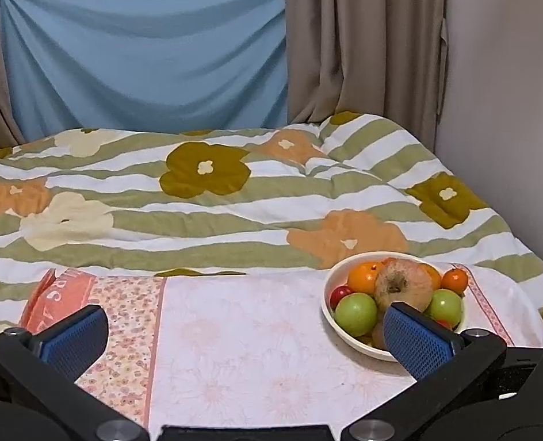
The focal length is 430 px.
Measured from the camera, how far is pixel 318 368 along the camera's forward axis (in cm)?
47.7

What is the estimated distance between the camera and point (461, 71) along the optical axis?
1.432m

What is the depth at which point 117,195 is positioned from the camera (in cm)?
111.5

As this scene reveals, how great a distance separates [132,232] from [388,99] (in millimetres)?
1130

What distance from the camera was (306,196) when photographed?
1.098 metres

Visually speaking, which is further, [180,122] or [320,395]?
[180,122]

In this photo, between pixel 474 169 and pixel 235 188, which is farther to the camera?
pixel 474 169

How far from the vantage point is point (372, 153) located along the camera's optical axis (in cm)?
133.7

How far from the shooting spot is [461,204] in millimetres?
1076

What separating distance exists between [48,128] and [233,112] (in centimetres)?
79.2

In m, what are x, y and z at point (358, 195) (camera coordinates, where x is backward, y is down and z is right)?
(-1.112, -0.066, 0.229)

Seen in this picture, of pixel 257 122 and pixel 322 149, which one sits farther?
pixel 257 122

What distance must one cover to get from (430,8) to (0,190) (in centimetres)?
160.7

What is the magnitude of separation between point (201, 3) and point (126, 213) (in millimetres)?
935

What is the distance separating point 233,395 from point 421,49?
1.510 metres

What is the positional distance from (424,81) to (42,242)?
4.800ft

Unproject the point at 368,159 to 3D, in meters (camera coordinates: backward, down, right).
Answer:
(-1.335, -0.192, 0.311)

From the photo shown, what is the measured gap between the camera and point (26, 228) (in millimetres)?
984

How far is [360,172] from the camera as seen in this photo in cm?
118.2

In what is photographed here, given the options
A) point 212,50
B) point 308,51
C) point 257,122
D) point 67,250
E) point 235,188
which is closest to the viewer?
point 67,250

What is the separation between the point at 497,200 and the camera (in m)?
1.331

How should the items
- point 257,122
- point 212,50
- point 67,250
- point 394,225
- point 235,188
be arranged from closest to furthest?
1. point 67,250
2. point 394,225
3. point 235,188
4. point 212,50
5. point 257,122

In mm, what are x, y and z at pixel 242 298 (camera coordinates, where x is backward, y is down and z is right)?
(-576, 106, -39)
